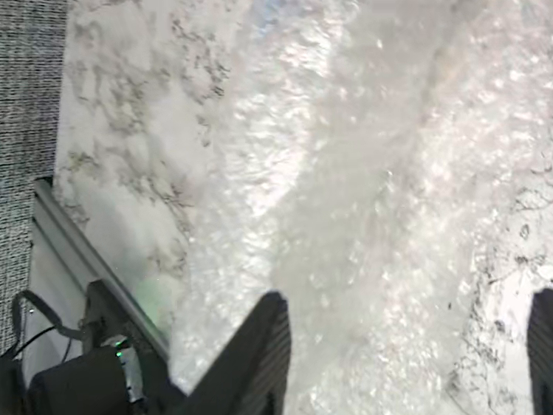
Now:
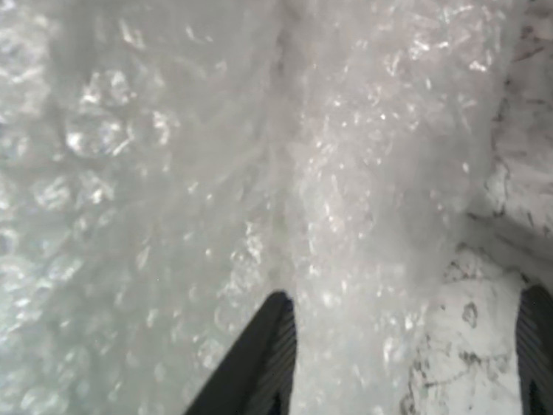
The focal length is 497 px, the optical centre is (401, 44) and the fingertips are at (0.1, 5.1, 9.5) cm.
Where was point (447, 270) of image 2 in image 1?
[513, 205]
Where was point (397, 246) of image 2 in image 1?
[483, 190]
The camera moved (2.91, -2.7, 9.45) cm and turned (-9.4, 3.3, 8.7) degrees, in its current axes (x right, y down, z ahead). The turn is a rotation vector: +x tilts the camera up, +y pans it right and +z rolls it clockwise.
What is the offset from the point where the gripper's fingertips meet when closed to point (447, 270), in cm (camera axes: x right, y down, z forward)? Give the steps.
Match in image 1: (513, 205)
Lens distortion: small
Corrected for the turn = (513, 205) rotated by (9.4, -3.3, -8.7) degrees = (496, 102)
Shift in y = 102 - 270 = -168 px
Pixels from centre = 102 - 44 = 58 px
Depth = (focal length * move down - pixels from centre * move ahead) / shift = (497 * (-2.7) - 58 * 9.45) / (-168) = (-1341.9 - 548.1) / (-168) = -1890 / (-168) = 11.2 cm
Right of the camera ~ 1.1 cm
Down from the camera ~ 4.8 cm
From the fingertips = (right, down, depth) - fingertips = (1.1, 4.8, 11.2) - (0.1, 5.1, 9.5) = (1.0, -0.3, 1.7) cm
Would the fingertips close on that exact spot? no
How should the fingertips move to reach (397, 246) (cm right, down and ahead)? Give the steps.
Match in image 1: (483, 190)
Lens distortion: small
Corrected for the turn = (483, 190) rotated by (9.4, -3.3, -8.7) degrees = (466, 93)
Shift in y = 93 - 246 = -153 px
Pixels from centre = 93 - 44 = 49 px
Depth = (focal length * move down - pixels from centre * move ahead) / shift = (497 * (-2.7) - 49 * 9.45) / (-153) = (-1341.9 - 463.05) / (-153) = -1804.95 / (-153) = 11.8 cm
Right of the camera ~ -0.1 cm
Down from the camera ~ 4.5 cm
From the fingertips = (right, down, depth) - fingertips = (-0.1, 4.5, 11.8) - (0.1, 5.1, 9.5) = (-0.2, -0.6, 2.3) cm
Would the fingertips close on that exact spot? no
